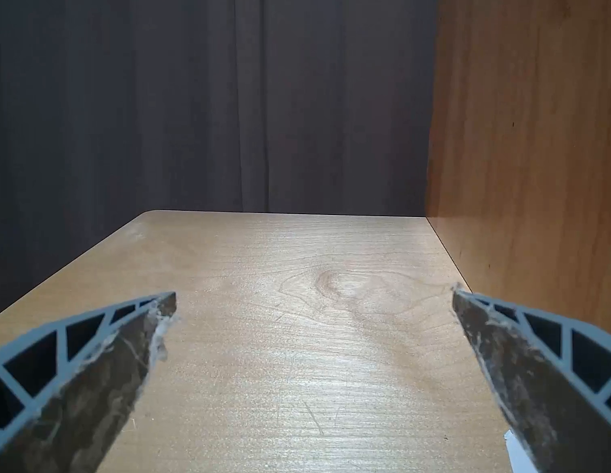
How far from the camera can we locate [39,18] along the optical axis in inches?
34.85

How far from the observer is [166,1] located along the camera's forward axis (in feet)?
2.842

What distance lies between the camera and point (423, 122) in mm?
920

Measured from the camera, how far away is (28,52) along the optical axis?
3.009 ft

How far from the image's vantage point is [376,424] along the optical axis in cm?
21.1

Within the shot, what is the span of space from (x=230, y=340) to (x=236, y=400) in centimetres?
5.7

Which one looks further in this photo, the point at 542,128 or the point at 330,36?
the point at 330,36

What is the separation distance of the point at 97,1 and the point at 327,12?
0.576 meters

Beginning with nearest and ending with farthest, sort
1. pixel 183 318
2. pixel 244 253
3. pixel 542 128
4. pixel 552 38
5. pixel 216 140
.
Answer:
pixel 552 38, pixel 542 128, pixel 183 318, pixel 244 253, pixel 216 140

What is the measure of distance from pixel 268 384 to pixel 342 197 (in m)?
0.779

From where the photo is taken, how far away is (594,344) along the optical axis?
6.8cm

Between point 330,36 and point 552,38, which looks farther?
point 330,36

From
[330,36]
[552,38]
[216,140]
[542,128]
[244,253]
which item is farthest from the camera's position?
[216,140]

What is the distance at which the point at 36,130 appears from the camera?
98.8 centimetres

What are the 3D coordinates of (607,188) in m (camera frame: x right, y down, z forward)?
(0.129, -0.018, 0.151)

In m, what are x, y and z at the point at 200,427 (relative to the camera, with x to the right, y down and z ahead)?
(-0.057, 0.103, 0.213)

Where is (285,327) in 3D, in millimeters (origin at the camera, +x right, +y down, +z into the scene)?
(-15, 68, 296)

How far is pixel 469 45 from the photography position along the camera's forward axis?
1.051 ft

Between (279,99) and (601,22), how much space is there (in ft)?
2.762

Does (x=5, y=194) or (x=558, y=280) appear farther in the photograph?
(x=5, y=194)

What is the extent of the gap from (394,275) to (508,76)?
196 mm

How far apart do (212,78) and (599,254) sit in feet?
3.048

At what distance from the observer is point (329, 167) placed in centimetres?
97.0
